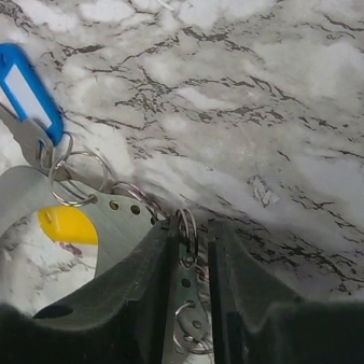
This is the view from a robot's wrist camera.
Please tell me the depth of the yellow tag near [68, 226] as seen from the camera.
The yellow tag near [68, 226] sits about 19.2 centimetres away.
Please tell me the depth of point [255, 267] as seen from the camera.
Point [255, 267] sits about 9.6 centimetres away.
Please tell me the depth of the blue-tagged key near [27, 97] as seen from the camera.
The blue-tagged key near [27, 97] sits about 18.6 centimetres away.
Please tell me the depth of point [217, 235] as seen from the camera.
Point [217, 235] sits about 12.4 centimetres away.
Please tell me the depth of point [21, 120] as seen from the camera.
Point [21, 120] sits about 19.2 centimetres away.
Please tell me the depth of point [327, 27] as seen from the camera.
Point [327, 27] sits about 11.4 centimetres away.
